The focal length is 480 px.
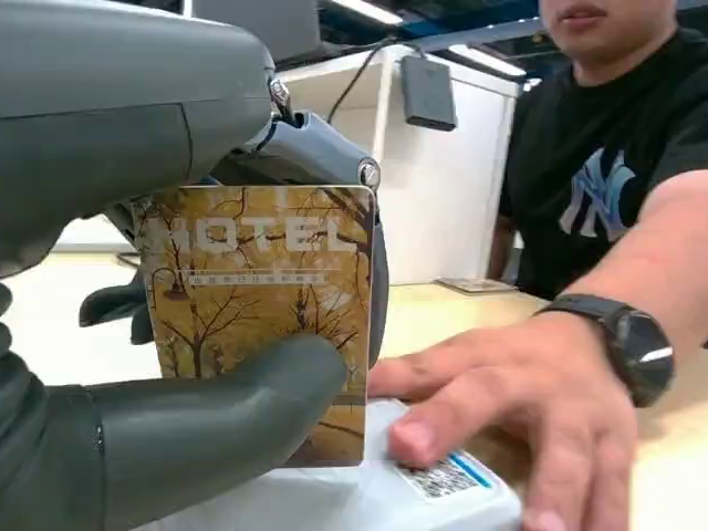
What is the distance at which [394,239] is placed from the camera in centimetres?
53.4

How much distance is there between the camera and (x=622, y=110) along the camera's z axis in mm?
630

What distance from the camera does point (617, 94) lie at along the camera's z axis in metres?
0.63

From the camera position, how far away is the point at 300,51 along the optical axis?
1.867ft

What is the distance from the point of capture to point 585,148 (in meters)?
0.67

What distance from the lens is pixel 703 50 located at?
0.58 meters

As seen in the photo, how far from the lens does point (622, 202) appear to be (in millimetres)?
635

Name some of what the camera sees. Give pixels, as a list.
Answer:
- white sensor (382,491)
- brown hotel card (267,299)

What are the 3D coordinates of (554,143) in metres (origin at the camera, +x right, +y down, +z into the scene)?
(0.297, -0.181, 0.709)

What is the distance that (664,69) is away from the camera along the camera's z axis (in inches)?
23.44
